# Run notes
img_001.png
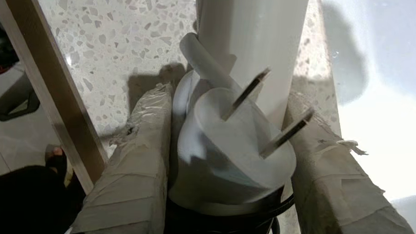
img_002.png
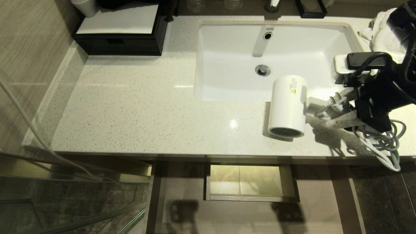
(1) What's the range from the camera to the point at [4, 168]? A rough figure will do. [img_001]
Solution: approximately 117 cm
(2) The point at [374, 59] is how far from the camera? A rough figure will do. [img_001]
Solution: approximately 30 cm
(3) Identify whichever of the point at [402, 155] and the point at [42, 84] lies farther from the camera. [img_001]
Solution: the point at [42, 84]
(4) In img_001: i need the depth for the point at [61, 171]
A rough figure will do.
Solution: approximately 107 cm
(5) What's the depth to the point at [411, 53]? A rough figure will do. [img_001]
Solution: approximately 30 cm
